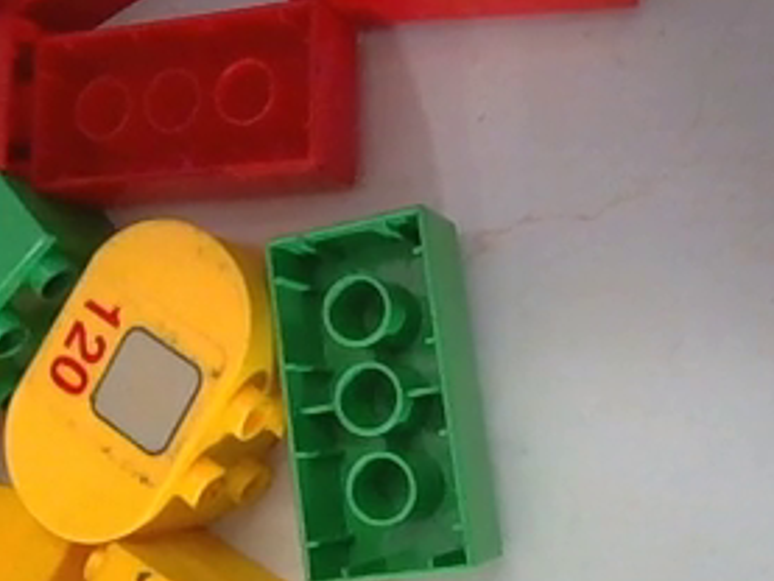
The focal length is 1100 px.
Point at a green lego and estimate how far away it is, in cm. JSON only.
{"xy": [370, 291], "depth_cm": 20.1}
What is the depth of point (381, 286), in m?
0.194
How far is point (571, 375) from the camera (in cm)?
20.4
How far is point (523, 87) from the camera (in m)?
0.211
